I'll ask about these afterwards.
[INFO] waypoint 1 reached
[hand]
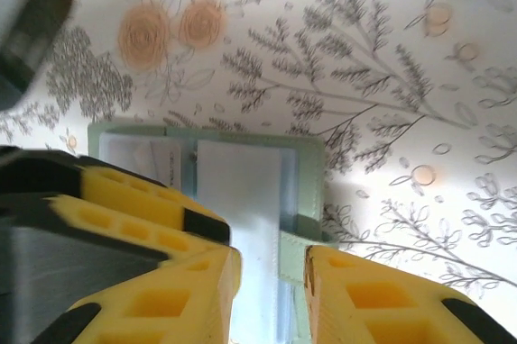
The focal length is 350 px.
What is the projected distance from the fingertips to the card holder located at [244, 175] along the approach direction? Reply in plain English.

Roughly 69 mm.

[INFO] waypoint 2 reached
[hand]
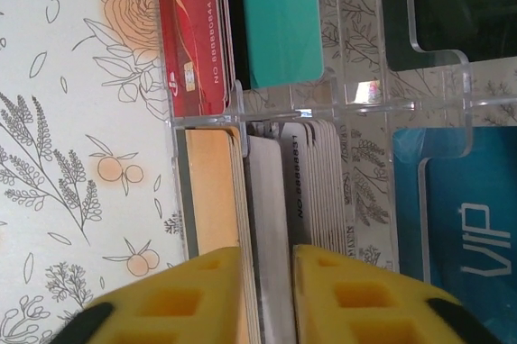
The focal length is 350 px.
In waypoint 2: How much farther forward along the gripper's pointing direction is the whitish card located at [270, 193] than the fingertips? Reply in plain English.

18 mm from the fingertips.

